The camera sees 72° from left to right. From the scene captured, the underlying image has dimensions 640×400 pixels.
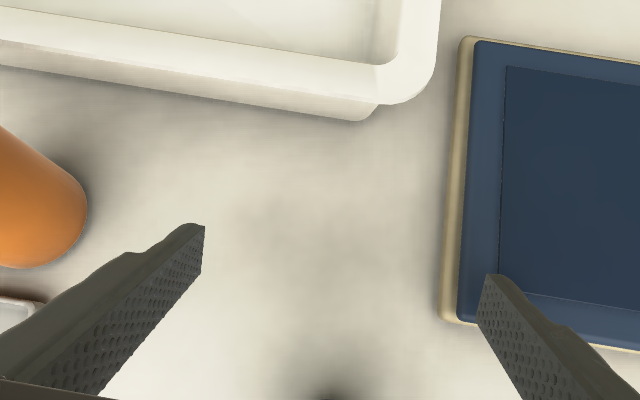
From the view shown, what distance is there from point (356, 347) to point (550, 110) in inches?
6.77

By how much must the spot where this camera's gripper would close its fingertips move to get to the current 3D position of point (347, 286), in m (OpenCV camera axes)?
(0.006, 0.014, 0.042)

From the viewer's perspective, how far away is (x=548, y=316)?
221mm

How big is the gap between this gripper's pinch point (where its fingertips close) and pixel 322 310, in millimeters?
47

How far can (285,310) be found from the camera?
9.56 inches

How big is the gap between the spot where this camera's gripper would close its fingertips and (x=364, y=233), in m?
0.056

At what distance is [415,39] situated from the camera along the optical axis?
21.5cm

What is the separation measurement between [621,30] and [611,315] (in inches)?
7.98

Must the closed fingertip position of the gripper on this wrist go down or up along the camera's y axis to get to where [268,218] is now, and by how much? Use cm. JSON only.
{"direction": "up", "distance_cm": 2.3}

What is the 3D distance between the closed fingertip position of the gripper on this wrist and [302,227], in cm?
5.8

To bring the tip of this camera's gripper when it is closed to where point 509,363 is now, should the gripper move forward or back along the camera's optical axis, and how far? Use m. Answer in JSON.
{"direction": "back", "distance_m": 0.041}

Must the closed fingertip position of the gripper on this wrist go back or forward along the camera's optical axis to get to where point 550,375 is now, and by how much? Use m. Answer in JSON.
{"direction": "back", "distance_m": 0.069}

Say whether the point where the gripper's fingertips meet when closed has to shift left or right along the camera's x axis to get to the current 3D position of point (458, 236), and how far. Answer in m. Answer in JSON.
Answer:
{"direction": "right", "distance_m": 0.066}

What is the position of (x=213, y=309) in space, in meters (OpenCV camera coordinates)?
(-0.058, 0.059, 0.242)

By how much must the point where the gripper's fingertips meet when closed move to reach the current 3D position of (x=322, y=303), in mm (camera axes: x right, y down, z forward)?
(-8, 23, 39)

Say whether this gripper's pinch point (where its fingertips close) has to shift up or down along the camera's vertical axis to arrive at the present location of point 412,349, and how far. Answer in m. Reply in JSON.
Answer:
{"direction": "down", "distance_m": 0.047}

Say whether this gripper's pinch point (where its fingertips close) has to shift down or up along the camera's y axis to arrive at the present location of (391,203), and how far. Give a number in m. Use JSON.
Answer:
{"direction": "up", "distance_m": 0.032}

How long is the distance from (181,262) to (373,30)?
19.2cm

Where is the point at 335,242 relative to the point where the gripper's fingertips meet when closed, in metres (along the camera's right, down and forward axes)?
(-0.001, -0.009, 0.050)

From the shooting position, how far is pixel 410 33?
21.5 centimetres
